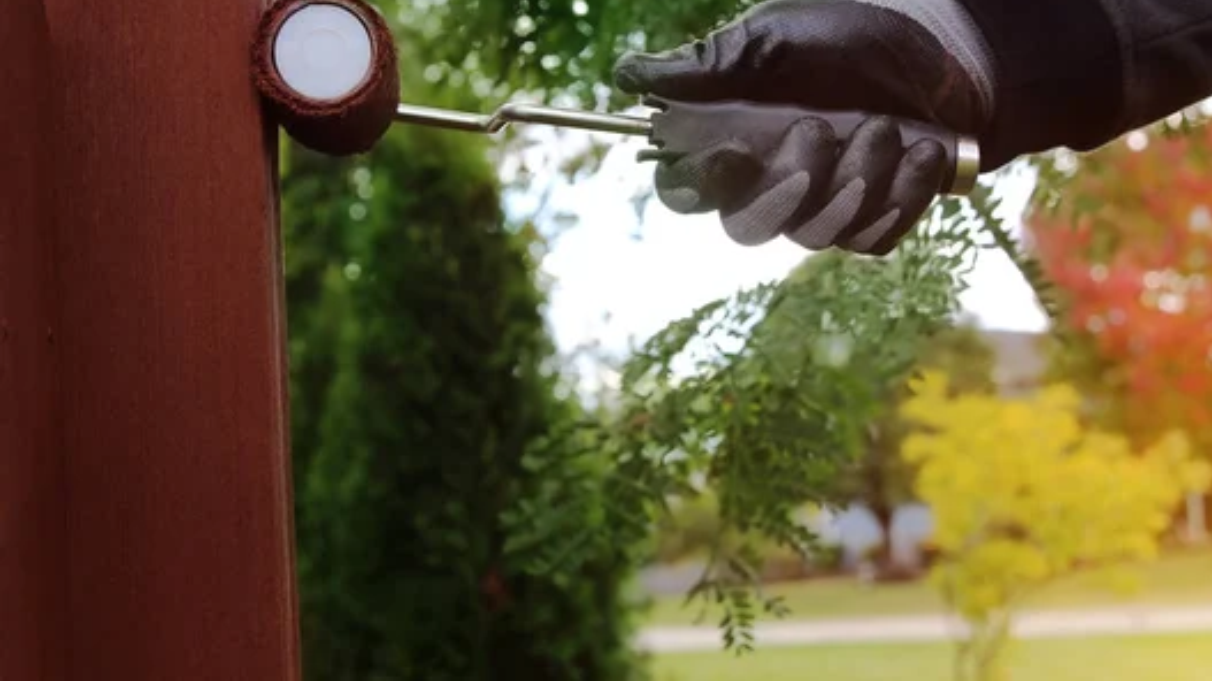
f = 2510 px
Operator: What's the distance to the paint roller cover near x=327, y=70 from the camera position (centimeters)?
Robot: 113.6 centimeters.
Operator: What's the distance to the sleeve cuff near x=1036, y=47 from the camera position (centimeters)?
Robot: 128.4 centimeters.
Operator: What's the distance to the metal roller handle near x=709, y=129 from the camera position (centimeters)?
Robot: 123.8 centimeters.
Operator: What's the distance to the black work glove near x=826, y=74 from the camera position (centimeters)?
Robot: 123.8 centimeters.
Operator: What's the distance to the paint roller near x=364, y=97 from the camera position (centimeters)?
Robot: 114.1 centimeters.
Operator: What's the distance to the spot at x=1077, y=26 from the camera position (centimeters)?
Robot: 128.7 centimeters.
